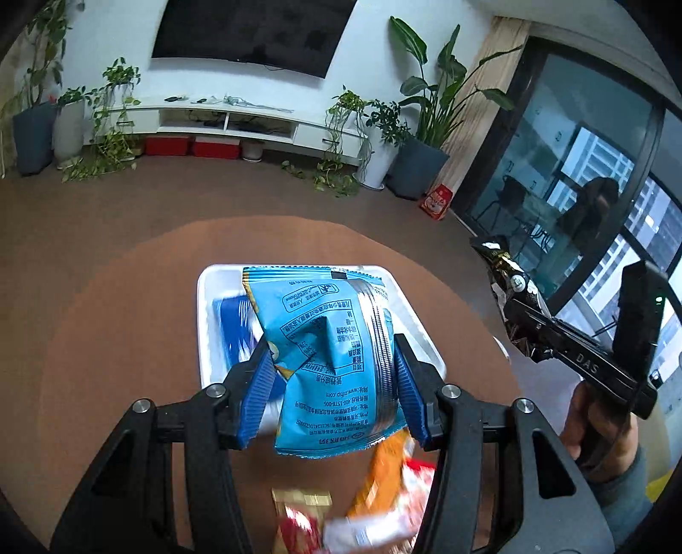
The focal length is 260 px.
Operator: Is the white tray nearer to the camera than the light blue snack bag, or the other way round?
Robot: The light blue snack bag
Operator: For my lab report, what is the width of the light blue snack bag? No need to be exact.
Robot: 5 cm
